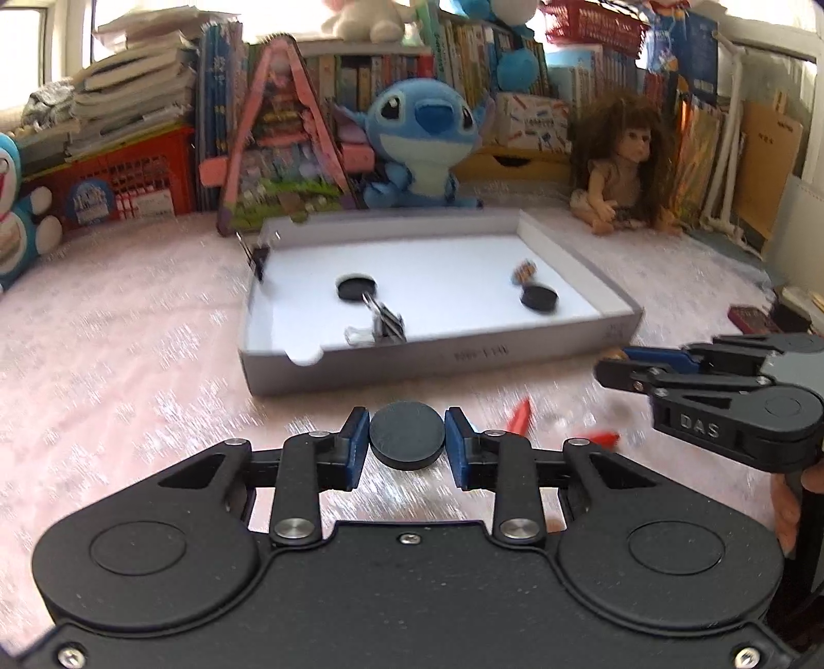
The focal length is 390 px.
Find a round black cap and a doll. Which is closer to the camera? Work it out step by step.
Round black cap: pixel (353, 286), depth ≈ 32.2 cm
Doll: pixel (619, 147), depth ≈ 49.8 cm
Depths: 32.2 < 49.8
Closer to the camera: round black cap
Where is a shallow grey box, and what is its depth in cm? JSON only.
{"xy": [456, 247], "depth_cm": 41.8}
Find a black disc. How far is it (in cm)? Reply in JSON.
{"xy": [539, 298], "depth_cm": 32.3}
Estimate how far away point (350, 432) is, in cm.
11.7
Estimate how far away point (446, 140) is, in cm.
44.0
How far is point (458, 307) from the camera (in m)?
0.319
